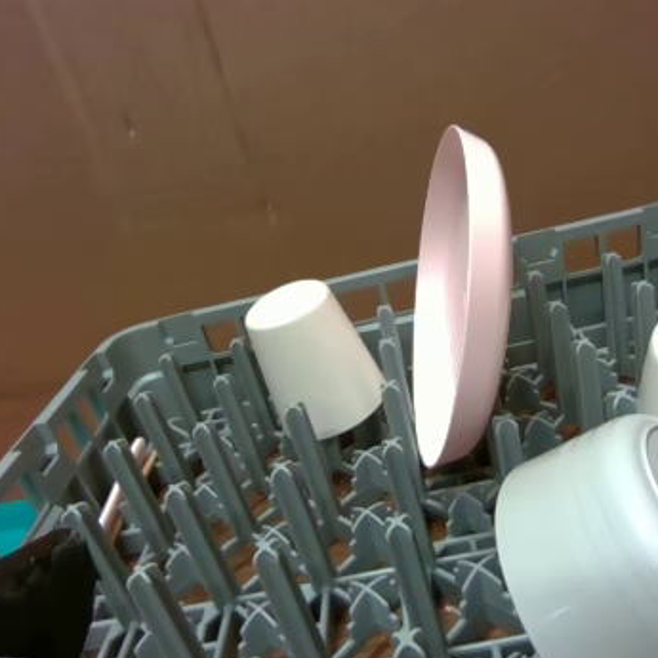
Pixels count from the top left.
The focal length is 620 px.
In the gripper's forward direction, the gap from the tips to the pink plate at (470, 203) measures 195 millimeters.
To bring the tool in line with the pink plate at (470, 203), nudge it right.
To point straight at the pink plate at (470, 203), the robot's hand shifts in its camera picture up.
